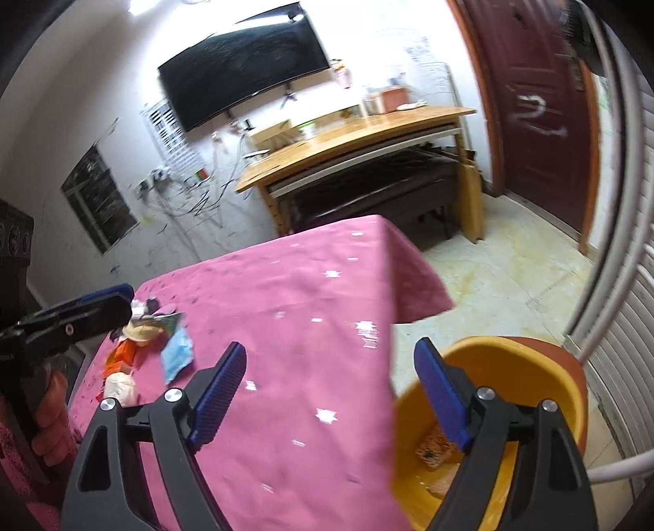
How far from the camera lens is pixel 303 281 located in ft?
0.890

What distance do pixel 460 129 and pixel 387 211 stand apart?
22.22 inches

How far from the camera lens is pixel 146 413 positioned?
0.199 feet

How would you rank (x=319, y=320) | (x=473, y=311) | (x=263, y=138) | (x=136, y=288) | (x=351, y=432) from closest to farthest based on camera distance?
(x=351, y=432) < (x=319, y=320) < (x=473, y=311) < (x=263, y=138) < (x=136, y=288)

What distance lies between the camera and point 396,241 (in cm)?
34.0

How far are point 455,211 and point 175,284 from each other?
4.661ft

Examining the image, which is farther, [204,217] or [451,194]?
[204,217]

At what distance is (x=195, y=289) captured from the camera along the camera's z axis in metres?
0.360

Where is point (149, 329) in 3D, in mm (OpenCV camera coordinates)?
(-253, 72, 284)

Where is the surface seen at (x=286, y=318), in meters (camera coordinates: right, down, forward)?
(-0.040, 0.038, 0.238)

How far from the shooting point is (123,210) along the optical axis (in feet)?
4.498

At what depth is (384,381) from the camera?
162 mm

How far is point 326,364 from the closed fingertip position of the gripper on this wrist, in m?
0.061

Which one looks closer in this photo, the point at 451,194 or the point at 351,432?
the point at 351,432

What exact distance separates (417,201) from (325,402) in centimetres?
116.3

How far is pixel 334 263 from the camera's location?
275 mm

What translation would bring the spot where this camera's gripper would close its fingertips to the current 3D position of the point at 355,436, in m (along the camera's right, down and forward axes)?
(0.015, 0.061, 0.003)

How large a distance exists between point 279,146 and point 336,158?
2.199ft

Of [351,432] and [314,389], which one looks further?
[314,389]

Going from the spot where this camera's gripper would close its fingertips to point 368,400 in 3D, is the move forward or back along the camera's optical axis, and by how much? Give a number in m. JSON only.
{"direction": "forward", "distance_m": 0.020}

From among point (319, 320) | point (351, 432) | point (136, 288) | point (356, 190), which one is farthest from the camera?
point (136, 288)

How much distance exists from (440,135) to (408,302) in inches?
37.08

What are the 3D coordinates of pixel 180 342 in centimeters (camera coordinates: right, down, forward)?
(-17.2, 7.4, 24.8)

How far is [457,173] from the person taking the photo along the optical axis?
1.086m

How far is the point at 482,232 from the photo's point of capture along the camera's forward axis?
1.237 meters

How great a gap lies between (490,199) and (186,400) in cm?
201.7

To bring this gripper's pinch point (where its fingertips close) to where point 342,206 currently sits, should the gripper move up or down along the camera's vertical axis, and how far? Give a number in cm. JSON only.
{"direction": "up", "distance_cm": 35.3}
